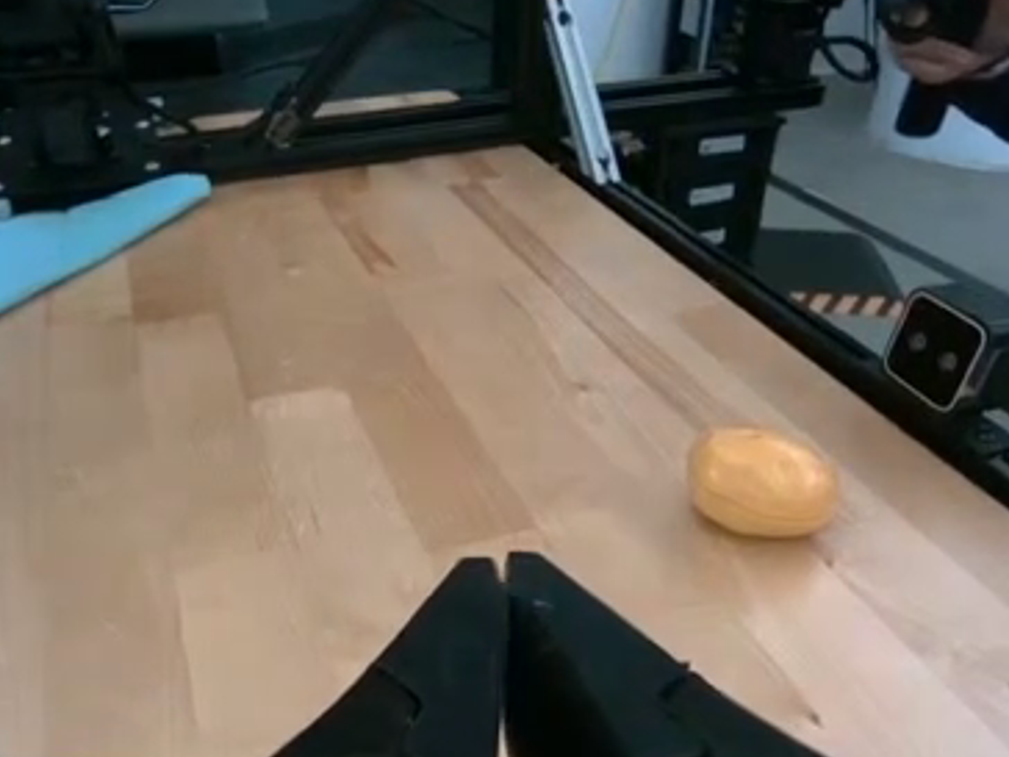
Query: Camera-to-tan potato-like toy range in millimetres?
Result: 336
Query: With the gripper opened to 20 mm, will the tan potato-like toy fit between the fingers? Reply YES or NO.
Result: NO
